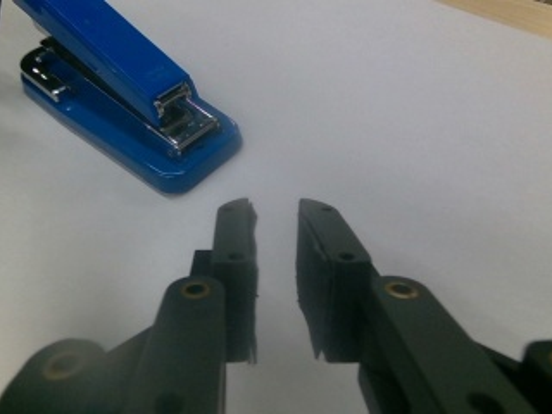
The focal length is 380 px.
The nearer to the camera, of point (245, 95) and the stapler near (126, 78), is the stapler near (126, 78).
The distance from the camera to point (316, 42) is 24 cm.
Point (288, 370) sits 12 cm from the camera.
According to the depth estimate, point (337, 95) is 21 cm from the camera.
